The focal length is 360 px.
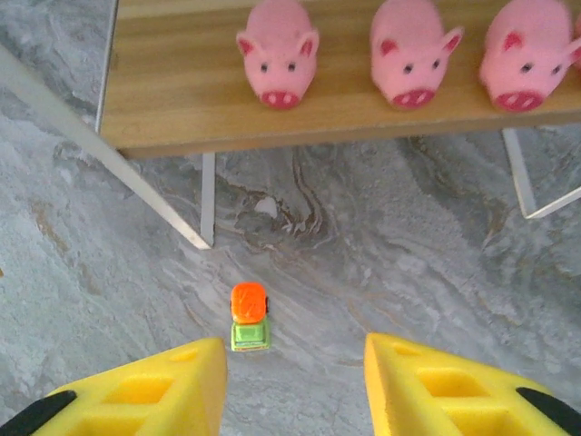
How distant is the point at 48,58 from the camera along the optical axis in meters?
0.391

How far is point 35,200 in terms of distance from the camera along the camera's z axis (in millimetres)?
336

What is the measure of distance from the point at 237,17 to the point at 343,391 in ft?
0.855

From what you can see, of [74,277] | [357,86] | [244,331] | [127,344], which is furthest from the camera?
[74,277]

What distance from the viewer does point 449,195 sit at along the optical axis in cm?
31.4

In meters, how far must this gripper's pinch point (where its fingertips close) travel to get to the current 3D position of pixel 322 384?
0.202

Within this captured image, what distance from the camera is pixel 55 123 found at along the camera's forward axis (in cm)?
13.5

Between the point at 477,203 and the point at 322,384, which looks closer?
the point at 322,384

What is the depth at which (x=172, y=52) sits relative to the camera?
17.7cm

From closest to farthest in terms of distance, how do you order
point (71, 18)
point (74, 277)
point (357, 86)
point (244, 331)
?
point (357, 86), point (244, 331), point (74, 277), point (71, 18)

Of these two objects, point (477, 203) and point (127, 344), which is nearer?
point (127, 344)

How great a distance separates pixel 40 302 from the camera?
0.998 feet

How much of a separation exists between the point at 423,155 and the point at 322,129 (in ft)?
0.661

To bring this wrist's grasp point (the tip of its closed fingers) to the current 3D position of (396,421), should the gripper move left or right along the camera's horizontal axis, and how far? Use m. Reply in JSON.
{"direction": "right", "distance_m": 0.019}

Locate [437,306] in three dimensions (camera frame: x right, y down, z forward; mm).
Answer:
(117, 71, 285)

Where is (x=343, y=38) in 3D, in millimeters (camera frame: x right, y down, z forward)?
(25, -88, 173)

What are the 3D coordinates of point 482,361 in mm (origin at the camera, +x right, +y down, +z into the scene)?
(147, 110, 270)

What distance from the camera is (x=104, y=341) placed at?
29.1 cm

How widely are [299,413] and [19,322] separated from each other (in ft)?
0.813

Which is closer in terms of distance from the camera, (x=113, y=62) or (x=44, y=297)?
(x=113, y=62)

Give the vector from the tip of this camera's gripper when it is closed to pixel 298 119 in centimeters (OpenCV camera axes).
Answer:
(0.2, -8.0, 6.7)

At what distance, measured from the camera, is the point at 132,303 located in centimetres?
30.0

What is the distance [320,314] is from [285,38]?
21.1 centimetres

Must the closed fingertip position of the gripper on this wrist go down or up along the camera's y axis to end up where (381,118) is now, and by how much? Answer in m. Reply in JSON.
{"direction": "up", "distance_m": 0.080}

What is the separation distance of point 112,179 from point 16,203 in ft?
0.307

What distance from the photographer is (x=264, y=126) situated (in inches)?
6.31

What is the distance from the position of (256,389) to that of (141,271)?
0.458 feet
